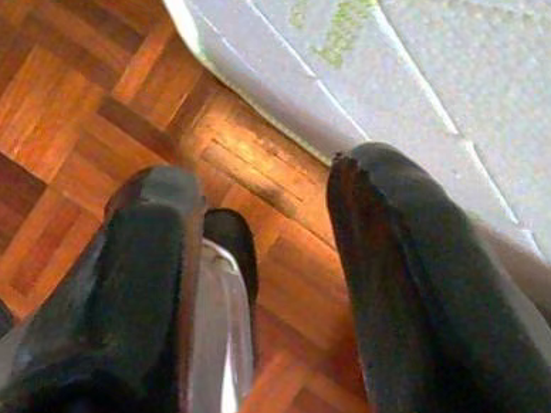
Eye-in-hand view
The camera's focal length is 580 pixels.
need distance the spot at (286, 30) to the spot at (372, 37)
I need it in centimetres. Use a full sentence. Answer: As the crow flies, the spot at (286, 30) to the spot at (372, 37) is 9.7 cm.
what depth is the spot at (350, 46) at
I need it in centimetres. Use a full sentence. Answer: The spot at (350, 46) appears at a camera distance of 26.9 cm.
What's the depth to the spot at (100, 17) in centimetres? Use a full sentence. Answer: The range from the camera to the spot at (100, 17) is 68.7 cm.
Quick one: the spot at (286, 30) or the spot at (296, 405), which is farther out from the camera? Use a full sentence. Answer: Of the pair the spot at (296, 405) and the spot at (286, 30), the one farther out is the spot at (296, 405).
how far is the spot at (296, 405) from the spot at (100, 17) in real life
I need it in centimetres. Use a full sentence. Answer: Going straight from the spot at (100, 17) to the spot at (296, 405) covers 52.7 cm.
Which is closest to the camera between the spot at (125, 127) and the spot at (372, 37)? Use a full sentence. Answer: Between the spot at (125, 127) and the spot at (372, 37), the one that comes first in depth is the spot at (372, 37).
